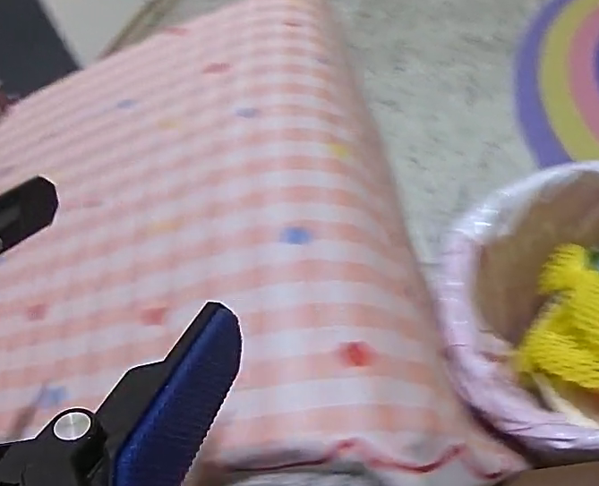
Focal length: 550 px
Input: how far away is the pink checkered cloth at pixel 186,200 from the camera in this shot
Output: 37.6 cm
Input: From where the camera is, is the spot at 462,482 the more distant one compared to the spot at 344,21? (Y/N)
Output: N
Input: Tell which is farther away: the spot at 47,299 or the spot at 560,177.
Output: the spot at 560,177
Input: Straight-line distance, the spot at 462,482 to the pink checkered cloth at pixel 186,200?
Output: 24.8 cm
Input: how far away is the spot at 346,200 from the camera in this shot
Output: 35.4 cm
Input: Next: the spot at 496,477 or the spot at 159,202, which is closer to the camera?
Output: the spot at 496,477
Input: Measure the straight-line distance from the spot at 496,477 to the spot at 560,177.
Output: 28.3 cm
